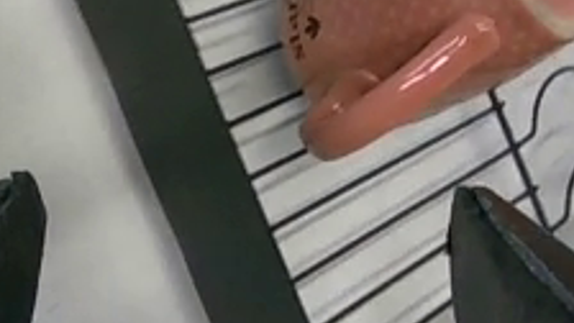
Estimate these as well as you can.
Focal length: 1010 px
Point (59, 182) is 0.0 cm above the table.
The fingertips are 15.6 cm off the table.
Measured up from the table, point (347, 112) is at 6.6 cm.
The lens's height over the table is 28.1 cm.
